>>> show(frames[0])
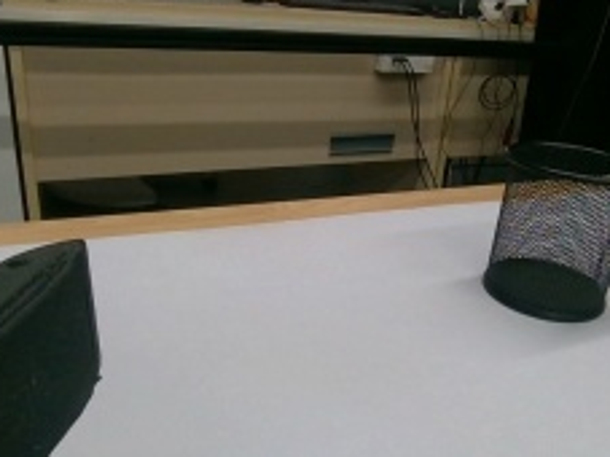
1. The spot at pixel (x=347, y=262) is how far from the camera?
It's 0.43 metres away.
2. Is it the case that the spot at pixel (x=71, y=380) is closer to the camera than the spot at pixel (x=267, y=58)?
yes
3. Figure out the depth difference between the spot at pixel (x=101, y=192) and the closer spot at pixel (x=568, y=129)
Roughly 0.44 metres.
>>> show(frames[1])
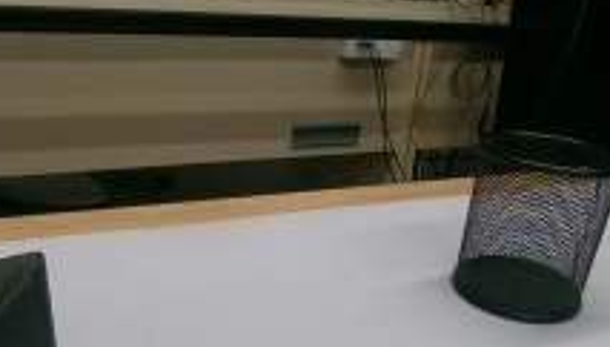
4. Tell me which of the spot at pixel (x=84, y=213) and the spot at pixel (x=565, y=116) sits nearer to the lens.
That's the spot at pixel (x=84, y=213).
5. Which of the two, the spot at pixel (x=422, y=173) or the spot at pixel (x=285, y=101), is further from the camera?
Probably the spot at pixel (x=422, y=173).
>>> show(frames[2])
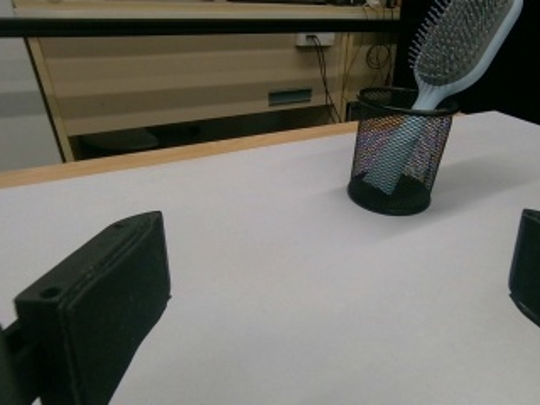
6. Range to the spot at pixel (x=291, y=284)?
About 0.25 metres from the camera.
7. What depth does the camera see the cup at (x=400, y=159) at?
Looks like 0.31 metres.
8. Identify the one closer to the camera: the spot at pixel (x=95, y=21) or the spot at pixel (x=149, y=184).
The spot at pixel (x=149, y=184) is in front.
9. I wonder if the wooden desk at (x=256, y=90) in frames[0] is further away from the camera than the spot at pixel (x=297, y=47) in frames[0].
yes
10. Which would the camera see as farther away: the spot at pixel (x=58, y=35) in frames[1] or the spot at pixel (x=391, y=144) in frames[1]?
That's the spot at pixel (x=391, y=144) in frames[1].
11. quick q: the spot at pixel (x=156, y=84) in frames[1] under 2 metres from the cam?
yes
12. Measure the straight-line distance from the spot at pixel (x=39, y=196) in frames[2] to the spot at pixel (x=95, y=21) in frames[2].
Best guess: 0.77 metres.
